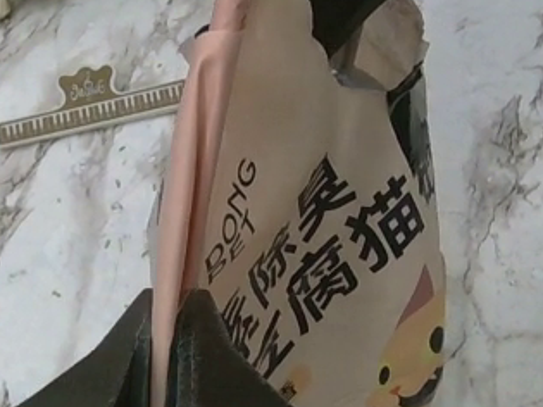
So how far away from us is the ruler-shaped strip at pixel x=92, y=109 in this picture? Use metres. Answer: 0.468
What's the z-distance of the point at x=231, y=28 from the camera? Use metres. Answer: 0.142
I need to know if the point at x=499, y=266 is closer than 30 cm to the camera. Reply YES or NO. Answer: NO
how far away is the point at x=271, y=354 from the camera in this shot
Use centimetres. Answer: 20.1
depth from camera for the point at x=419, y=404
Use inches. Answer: 10.8
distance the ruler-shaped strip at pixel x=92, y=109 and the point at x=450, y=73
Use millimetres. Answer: 243
